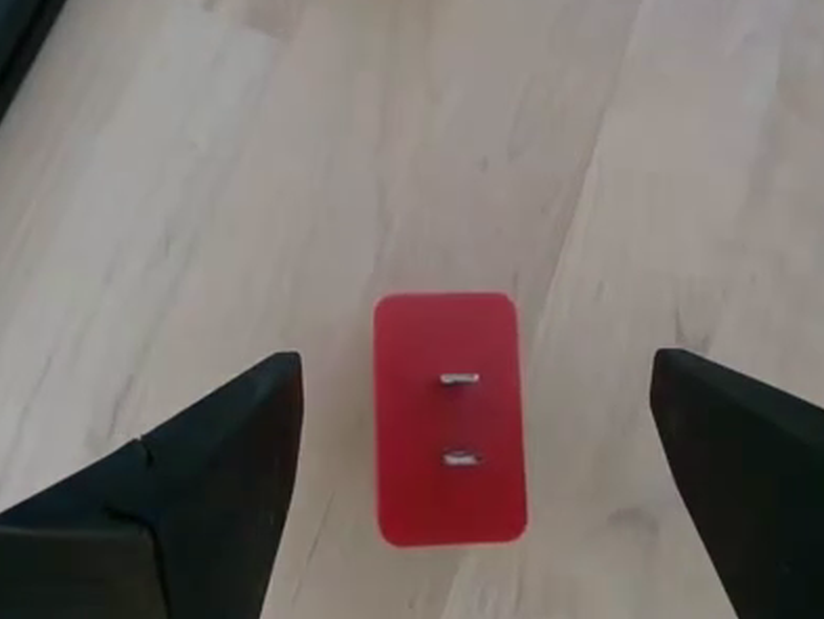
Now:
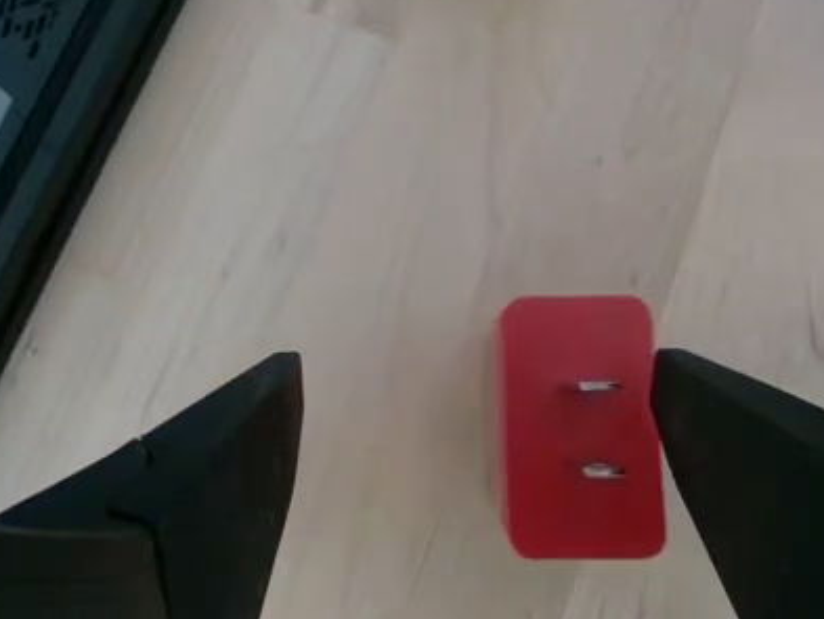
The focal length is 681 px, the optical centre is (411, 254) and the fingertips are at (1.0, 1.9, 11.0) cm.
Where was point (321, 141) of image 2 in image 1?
[212, 139]
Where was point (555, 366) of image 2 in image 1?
[424, 360]
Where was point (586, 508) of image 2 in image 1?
[448, 495]
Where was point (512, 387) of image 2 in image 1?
[381, 380]
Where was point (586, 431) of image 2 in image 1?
[453, 421]
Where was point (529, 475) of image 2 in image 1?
[397, 465]
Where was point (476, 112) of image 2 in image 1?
[367, 114]
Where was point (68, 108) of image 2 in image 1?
out of view
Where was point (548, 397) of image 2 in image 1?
[418, 390]
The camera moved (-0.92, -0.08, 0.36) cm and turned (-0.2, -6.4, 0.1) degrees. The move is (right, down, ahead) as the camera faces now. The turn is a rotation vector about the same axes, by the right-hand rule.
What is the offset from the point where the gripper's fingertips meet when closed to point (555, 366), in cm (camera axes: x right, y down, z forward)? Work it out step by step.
Same point in image 1: (424, 360)
Lens distortion: small
Without the rotation = (424, 360) rotated by (0.2, 6.4, -0.1) degrees = (501, 358)
Shift in x = 501 - 555 = -54 px
Pixels from centre = 501 - 411 = 90 px
Depth = (focal length * move right - pixels from centre * move ahead) / shift = (681 * (-0.92) - 90 * 0.36) / (-54) = (-626.52 - 32.4) / (-54) = -658.92 / (-54) = 12.2 cm
Right of the camera = (x - centre x) * depth / focal length = (555 - 411) * 12.2 / 681 = 2.6 cm
Down from the camera = (y - centre y) * depth / focal length = (366 - 254) * 12.2 / 681 = 2.0 cm
From the fingertips = (right, down, depth) - fingertips = (2.6, 2.0, 12.2) - (1.0, 1.9, 11.0) = (1.6, 0.1, 1.2) cm
Is that point where the fingertips would close? maybe
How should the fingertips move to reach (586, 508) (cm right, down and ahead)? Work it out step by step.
Same point in image 1: (448, 495)
Lens distortion: small
Without the rotation = (448, 495) rotated by (0.2, 6.4, -0.1) degrees = (525, 495)
Shift in x = 525 - 586 = -61 px
Pixels from centre = 525 - 411 = 114 px
Depth = (focal length * move right - pixels from centre * move ahead) / shift = (681 * (-0.92) - 114 * 0.36) / (-61) = (-626.52 - 41.04) / (-61) = -667.56 / (-61) = 10.9 cm
Right of the camera = (x - centre x) * depth / focal length = (586 - 411) * 10.9 / 681 = 2.8 cm
Down from the camera = (y - centre y) * depth / focal length = (508 - 254) * 10.9 / 681 = 4.1 cm
From the fingertips = (right, down, depth) - fingertips = (2.8, 4.1, 10.9) - (1.0, 1.9, 11.0) = (1.8, 2.2, -0.1) cm
Is that point where the fingertips would close? no
